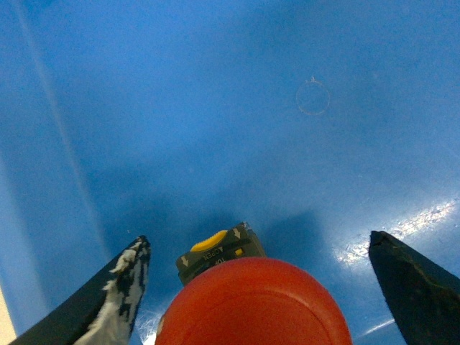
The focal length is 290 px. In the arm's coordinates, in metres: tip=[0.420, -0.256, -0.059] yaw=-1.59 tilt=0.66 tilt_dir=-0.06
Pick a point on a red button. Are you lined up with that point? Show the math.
Red button: pixel (251, 305)
Where the gripper would land if it went straight down: (263, 247)
Gap right in the picture: about -0.007 m
Gap up in the picture: about -0.008 m
Picture right, in the arm's axes = (cos(yaw), sin(yaw)) = (cos(-1.59), sin(-1.59)) = (-0.019, -1.000)
Picture up, in the arm's axes = (-sin(yaw), cos(yaw)) = (1.000, -0.019)
Move = gap right * picture right + gap up * picture up = -0.007 * (-0.019, -1.000) + (-0.008) * (1.000, -0.019) = (-0.008, 0.007) m
New position = tip + move = (0.420, -0.256) + (-0.008, 0.007) = (0.412, -0.249) m
Length of the move = sqrt((-0.008)^2 + 0.007^2) = 0.011 m
Lined up (within 0.02 m)? 0.011 < 0.02, so yes
